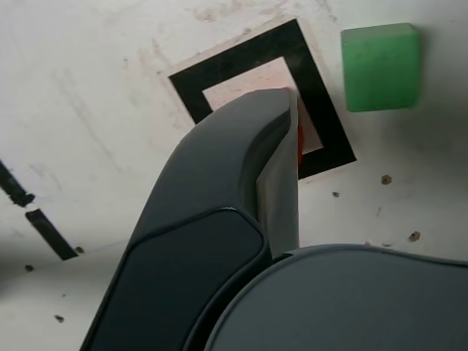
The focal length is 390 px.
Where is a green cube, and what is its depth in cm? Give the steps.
Location: (382, 68)
Edges: (379, 26), (384, 108)
Size in pixels = sqrt((384 - 379)**2 + (108 - 26)**2) = 82 px
Physical size ~ 4.8 cm
Depth = focal length * physical size / size in pixels = 390 * 4.8 / 82 = 22.8 cm
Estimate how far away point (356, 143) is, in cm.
27.5
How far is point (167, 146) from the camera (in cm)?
30.0
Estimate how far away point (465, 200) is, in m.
0.282
